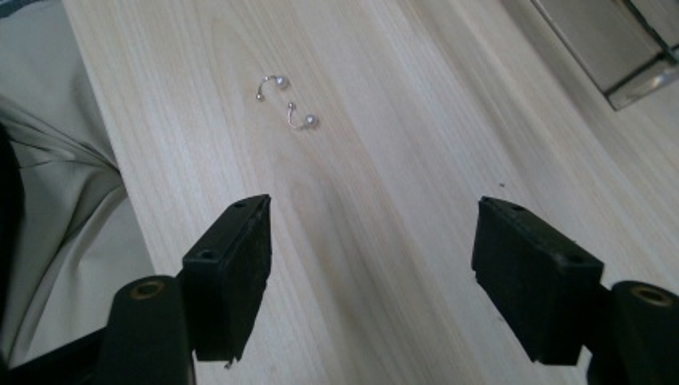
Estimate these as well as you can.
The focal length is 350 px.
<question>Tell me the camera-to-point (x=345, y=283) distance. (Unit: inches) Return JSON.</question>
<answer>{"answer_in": 5.7}</answer>
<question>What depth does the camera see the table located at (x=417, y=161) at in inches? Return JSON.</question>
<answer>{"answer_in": 6.0}</answer>
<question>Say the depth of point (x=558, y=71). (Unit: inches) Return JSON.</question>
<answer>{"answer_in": 6.1}</answer>
